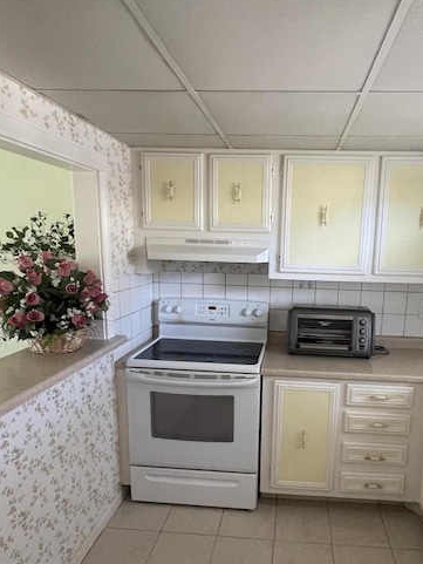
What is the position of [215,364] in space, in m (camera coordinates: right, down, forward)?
(0.03, 0.46, 2.18)

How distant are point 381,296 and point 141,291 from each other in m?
1.58

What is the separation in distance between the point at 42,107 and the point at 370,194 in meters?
1.67

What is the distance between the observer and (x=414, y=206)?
87.1 inches

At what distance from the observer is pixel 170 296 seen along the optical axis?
2.81 metres

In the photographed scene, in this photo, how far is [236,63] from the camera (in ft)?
4.24

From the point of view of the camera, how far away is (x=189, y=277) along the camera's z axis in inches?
109

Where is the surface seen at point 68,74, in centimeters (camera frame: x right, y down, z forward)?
(-45, -68, 149)

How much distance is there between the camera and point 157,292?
2837 mm

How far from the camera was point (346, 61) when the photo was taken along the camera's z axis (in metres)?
1.19

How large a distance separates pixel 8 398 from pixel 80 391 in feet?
1.65

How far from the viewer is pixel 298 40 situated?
1.11m

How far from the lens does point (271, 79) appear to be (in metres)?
1.38

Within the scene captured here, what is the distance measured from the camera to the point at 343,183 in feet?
7.55

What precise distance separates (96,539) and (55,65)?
213 cm

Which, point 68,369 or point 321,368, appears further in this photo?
point 321,368

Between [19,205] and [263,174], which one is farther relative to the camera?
[19,205]

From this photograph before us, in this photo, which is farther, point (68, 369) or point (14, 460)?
point (68, 369)

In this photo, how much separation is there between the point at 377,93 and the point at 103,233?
145cm

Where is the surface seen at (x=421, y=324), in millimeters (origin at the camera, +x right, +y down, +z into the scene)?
(1417, 287, 2468)

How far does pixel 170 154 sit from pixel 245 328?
3.82 ft

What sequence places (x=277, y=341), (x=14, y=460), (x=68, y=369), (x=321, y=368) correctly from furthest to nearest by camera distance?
1. (x=277, y=341)
2. (x=321, y=368)
3. (x=68, y=369)
4. (x=14, y=460)

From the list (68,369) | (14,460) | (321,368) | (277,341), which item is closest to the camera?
(14,460)
